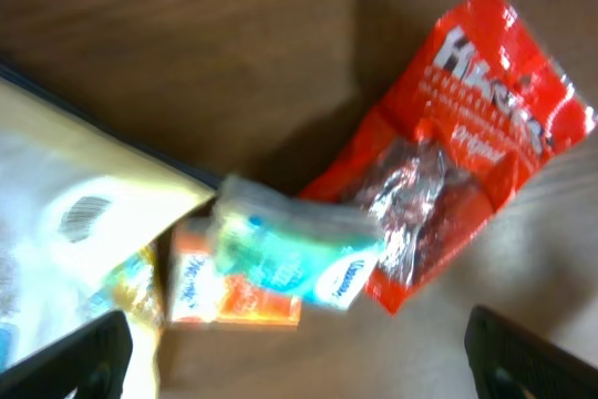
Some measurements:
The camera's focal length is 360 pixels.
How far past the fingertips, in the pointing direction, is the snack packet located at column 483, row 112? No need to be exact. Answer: 11 cm ahead.
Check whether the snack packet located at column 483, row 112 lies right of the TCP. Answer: Yep
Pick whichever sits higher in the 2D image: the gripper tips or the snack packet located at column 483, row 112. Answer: In the 2D image, the snack packet located at column 483, row 112 appears higher than the gripper tips.
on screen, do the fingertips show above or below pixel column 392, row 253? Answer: The fingertips appear below pixel column 392, row 253 in the picture.
